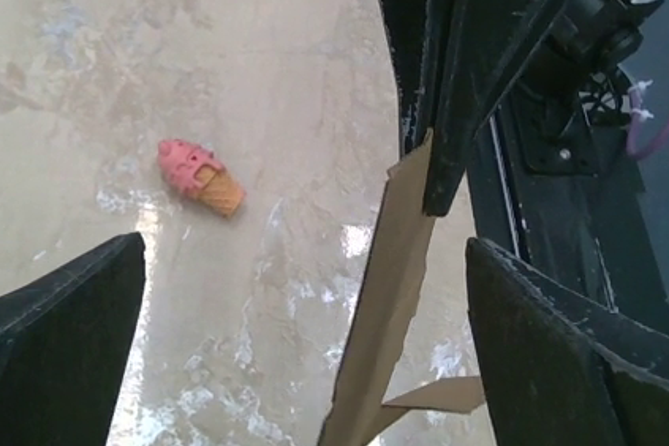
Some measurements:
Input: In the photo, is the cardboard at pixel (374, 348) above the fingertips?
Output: No.
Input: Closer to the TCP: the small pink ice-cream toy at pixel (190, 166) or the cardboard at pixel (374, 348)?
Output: The cardboard.
